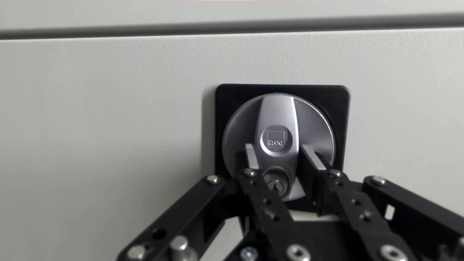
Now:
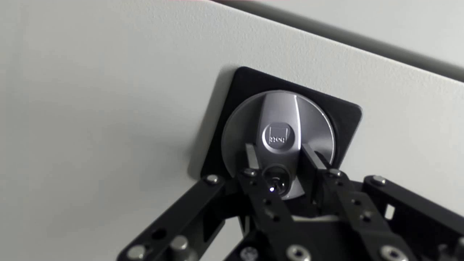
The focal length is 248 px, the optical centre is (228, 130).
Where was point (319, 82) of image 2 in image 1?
[297, 75]
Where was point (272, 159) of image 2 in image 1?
[271, 162]
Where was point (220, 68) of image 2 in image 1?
[202, 93]
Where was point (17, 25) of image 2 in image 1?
[28, 110]
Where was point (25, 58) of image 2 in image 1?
[41, 136]
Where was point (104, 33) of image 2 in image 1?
[96, 94]
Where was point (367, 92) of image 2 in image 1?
[348, 70]
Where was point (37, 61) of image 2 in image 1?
[51, 135]
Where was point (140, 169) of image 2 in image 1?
[161, 203]
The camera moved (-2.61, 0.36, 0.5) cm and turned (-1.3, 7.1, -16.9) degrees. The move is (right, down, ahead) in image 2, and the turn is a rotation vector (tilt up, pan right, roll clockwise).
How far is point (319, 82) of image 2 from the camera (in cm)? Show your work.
In image 1: (297, 75)
Lens distortion: small
With the camera's turn undone = (297, 75) rotated by (1.3, -7.1, 16.9) degrees = (279, 88)
Shift in x = 279 − 319 = -40 px
Pixels from centre = 279 − 228 = 51 px
Depth = (focal length × move right − pixels from centre × move ahead) / shift = (248 × (-2.61) − 51 × 0.5) / (-40) = (-647.28 − 25.5) / (-40) = -672.78 / (-40) = 16.8 cm
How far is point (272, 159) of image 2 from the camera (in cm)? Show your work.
In image 1: (271, 162)
Lens distortion: small
With the camera's turn undone = (271, 162) rotated by (1.3, -7.1, 16.9) degrees = (230, 163)
Shift in x = 230 − 272 = -42 px
Pixels from centre = 230 − 228 = 2 px
Depth = (focal length × move right − pixels from centre × move ahead) / shift = (248 × (-2.61) − 2 × 0.5) / (-42) = (-647.28 − 1) / (-42) = -648.28 / (-42) = 15.4 cm
